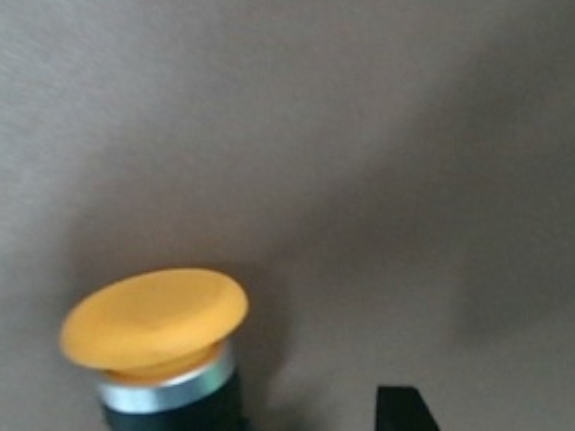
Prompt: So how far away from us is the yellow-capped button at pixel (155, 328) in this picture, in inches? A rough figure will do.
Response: Approximately 6 in

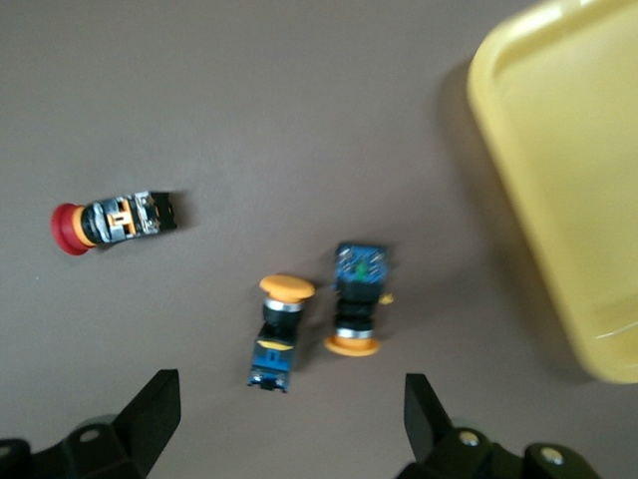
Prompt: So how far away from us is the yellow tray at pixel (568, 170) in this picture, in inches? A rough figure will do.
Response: Approximately 11 in

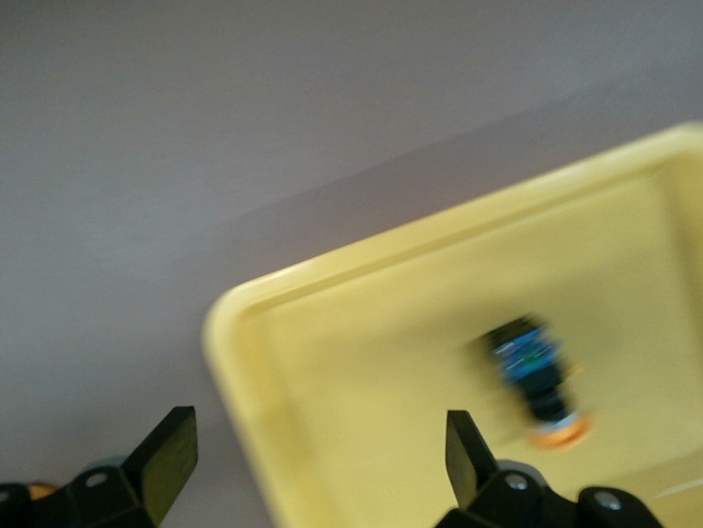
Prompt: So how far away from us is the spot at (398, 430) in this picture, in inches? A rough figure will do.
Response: Approximately 11 in

